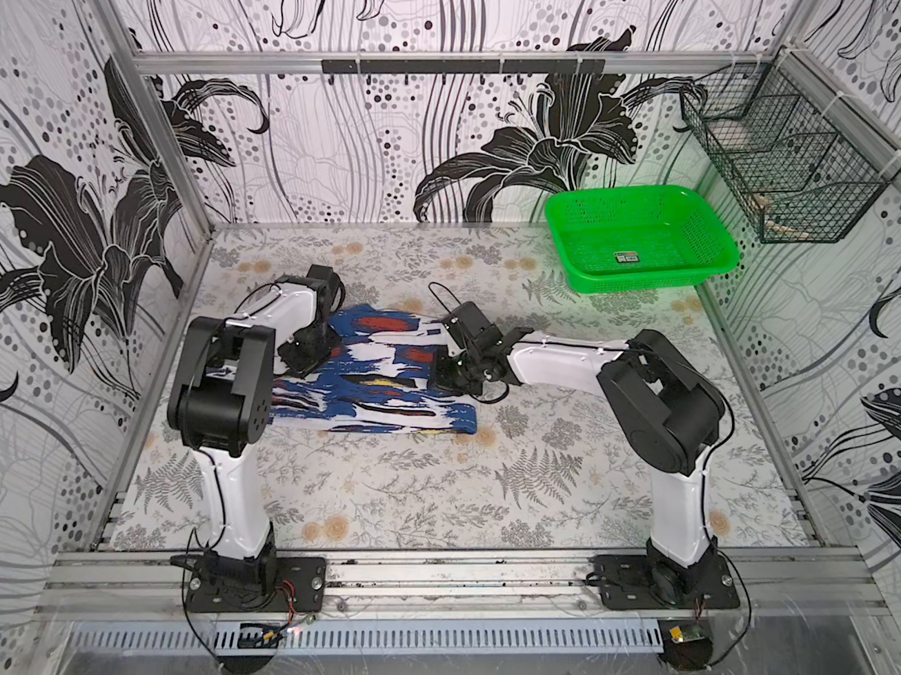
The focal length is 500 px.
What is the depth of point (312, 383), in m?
0.95
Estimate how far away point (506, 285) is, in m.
1.13
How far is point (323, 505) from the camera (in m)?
0.83
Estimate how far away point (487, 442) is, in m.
0.90
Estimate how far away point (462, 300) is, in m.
1.10
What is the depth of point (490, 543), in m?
0.79
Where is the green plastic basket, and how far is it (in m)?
(603, 244), 1.185 m
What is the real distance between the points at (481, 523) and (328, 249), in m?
0.67
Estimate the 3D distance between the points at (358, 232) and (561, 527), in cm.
76.2
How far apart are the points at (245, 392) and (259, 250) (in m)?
0.72
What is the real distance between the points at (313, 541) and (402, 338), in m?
0.38
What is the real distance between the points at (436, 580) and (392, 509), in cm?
12.2
